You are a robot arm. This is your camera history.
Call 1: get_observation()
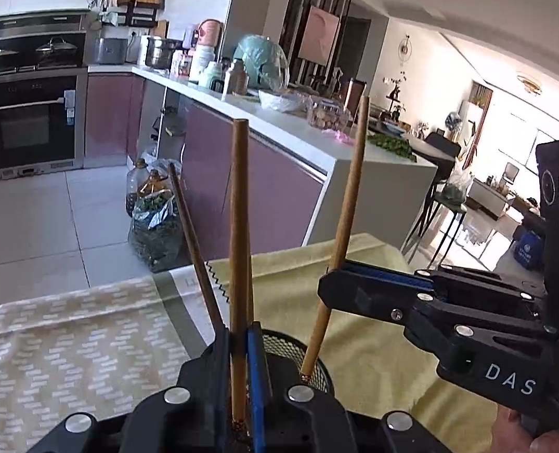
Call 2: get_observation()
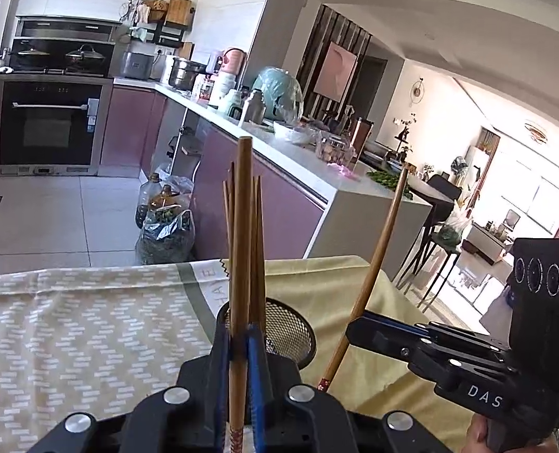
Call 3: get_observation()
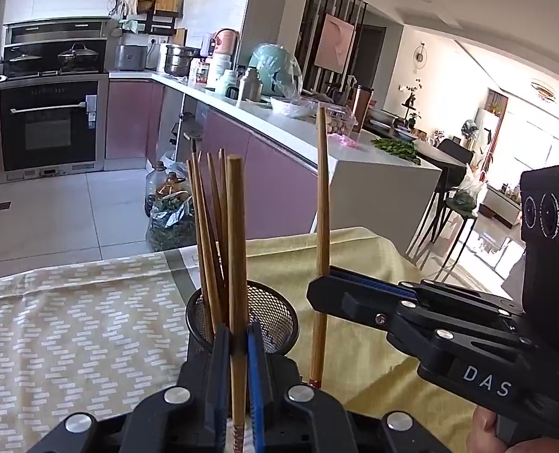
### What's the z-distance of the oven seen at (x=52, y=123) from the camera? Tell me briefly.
I'd say 1.79m.

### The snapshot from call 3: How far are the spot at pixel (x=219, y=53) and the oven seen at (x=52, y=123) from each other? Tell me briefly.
Around 1.30m, point to point.

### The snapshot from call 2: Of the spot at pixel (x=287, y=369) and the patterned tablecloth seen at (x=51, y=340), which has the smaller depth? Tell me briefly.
The spot at pixel (x=287, y=369) is the nearer one.

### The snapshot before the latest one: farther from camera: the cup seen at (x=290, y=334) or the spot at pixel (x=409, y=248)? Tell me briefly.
The spot at pixel (x=409, y=248) is the more distant one.

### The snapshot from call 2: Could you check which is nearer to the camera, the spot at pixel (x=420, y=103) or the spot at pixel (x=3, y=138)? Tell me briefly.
The spot at pixel (x=3, y=138) is closer.

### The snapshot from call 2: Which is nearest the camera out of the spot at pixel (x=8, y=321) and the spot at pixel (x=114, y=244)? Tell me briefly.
the spot at pixel (x=8, y=321)

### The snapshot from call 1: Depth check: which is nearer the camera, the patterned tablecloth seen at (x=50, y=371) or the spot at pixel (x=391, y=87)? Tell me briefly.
The patterned tablecloth seen at (x=50, y=371), by the look of it.

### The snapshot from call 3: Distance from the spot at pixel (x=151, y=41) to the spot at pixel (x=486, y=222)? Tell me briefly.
Around 4.68m, point to point.

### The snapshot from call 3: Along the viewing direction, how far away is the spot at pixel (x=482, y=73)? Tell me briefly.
Somewhere near 5.25m.

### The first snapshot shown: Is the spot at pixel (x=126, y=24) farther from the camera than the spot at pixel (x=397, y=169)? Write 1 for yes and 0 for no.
1

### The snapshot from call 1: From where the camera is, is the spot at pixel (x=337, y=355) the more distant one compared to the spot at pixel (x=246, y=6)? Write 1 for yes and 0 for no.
0

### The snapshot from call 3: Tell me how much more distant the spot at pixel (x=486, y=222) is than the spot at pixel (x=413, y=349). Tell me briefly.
3.85m.

